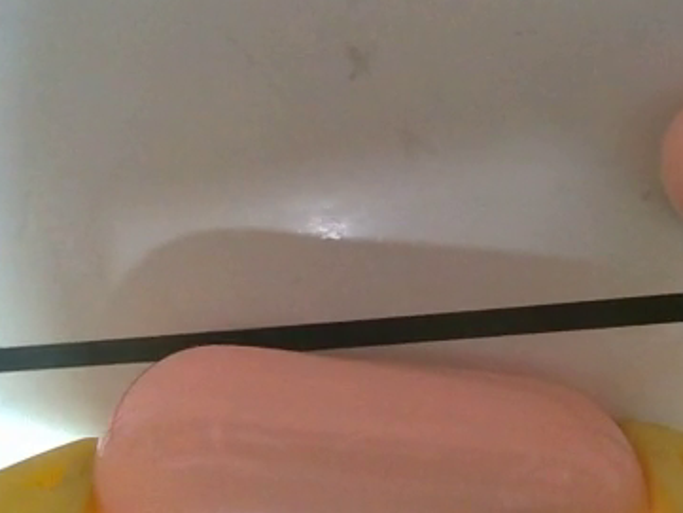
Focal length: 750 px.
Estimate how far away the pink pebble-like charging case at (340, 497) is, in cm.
7.7
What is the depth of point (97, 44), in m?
0.073
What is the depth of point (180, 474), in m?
0.075
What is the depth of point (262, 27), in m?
0.070
